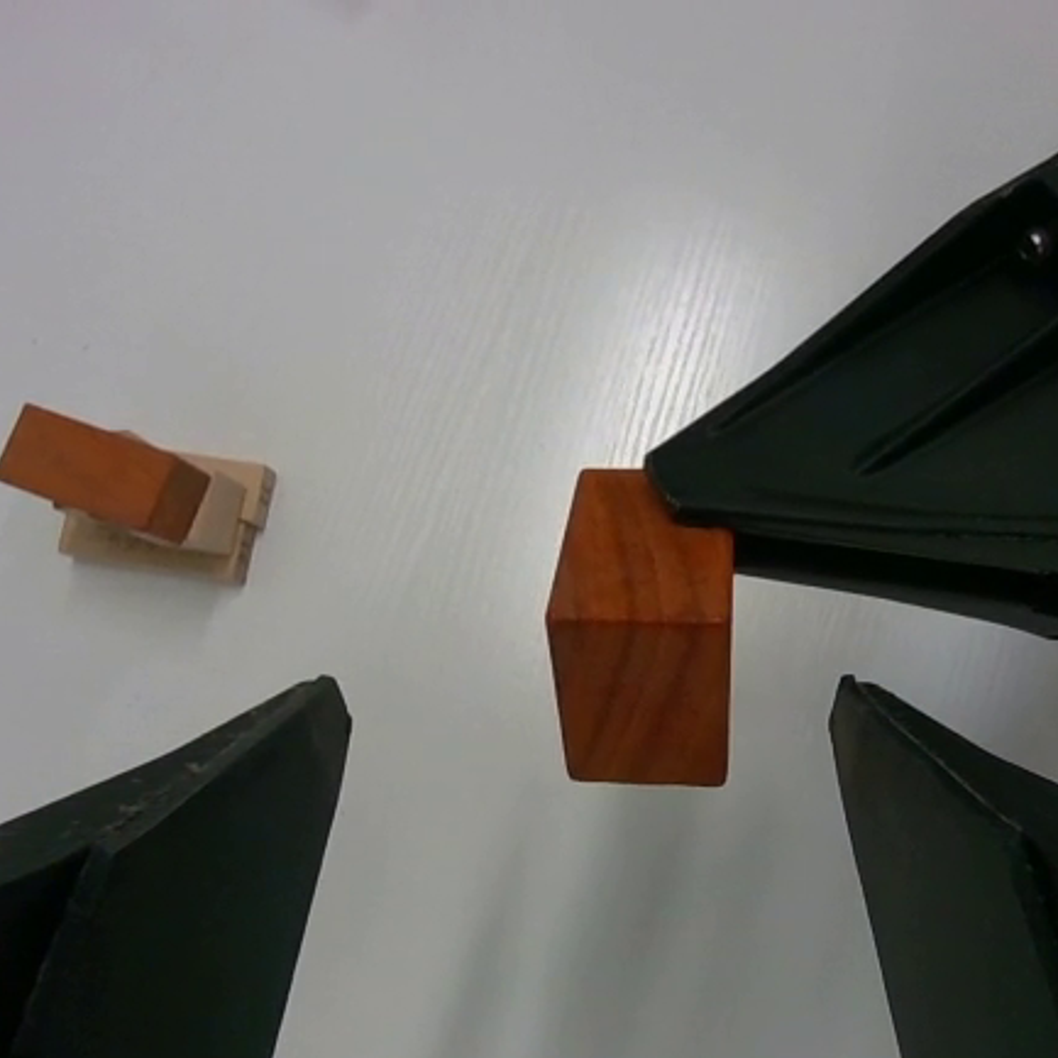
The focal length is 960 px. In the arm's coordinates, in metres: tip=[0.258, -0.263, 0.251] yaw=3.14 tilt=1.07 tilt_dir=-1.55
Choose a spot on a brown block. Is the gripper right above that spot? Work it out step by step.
Brown block: pixel (643, 585)
Going straight down, the gripper lands at: (589, 711)
Error right in the image ≈ 0.009 m
Error up in the image ≈ 0.019 m
Image right, in the arm's axes = (cos(yaw), sin(yaw)) = (cos(3.14), sin(3.14)) = (-1.000, 0.002)
Image up, in the arm's axes = (-sin(yaw), cos(yaw)) = (-0.002, -1.000)
Move = error right × image right + error up × image up = 0.009 × (-1.000, 0.002) + 0.019 × (-0.002, -1.000) = (-0.009, -0.019) m
Target = tip + move = (0.258, -0.263) + (-0.009, -0.019) = (0.249, -0.282) m
Length of the move = √((-0.009)² + (-0.019)²) = 0.021 m
Lined up (within 0.02 m)? 0.021 ≥ 0.02, so no
